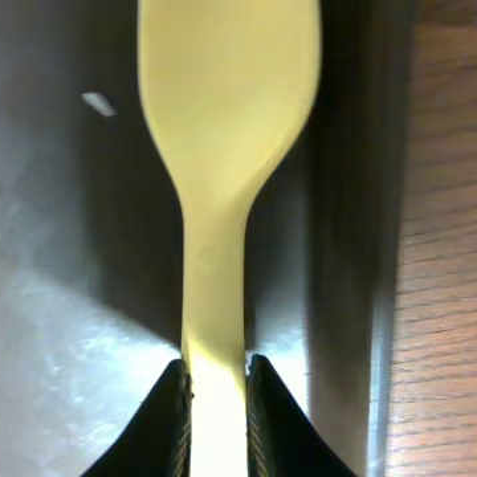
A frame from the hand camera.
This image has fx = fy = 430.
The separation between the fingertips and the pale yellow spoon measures 7.1 centimeters.
